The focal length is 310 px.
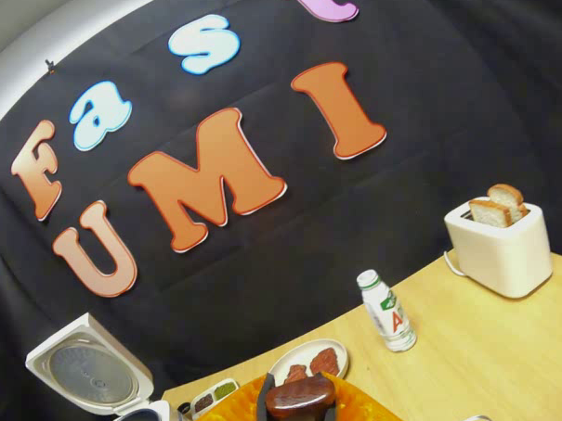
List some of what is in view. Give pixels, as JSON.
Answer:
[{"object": "dark brown wooden spoon", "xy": [299, 396]}]

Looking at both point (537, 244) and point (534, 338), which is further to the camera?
point (537, 244)

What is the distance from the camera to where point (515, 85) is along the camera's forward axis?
2.405 feet

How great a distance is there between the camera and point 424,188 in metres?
0.80

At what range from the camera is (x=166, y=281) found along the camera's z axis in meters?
0.84

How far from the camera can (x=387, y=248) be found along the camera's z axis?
813mm

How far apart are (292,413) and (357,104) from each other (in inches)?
33.00

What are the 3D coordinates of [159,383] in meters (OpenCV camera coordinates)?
(-0.459, 0.703, 0.874)

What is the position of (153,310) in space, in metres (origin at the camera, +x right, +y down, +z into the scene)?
(-0.404, 0.344, 0.843)

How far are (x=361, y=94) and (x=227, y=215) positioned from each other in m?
0.54

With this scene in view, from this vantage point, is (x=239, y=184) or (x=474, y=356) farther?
(x=239, y=184)

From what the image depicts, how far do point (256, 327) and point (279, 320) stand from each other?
7.4 centimetres

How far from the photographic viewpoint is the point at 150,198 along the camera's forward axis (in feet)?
2.66

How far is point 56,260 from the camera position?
0.87m

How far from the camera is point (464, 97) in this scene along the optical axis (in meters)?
0.76

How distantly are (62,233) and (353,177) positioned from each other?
0.95m

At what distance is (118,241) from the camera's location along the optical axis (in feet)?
2.70

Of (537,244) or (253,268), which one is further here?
(253,268)
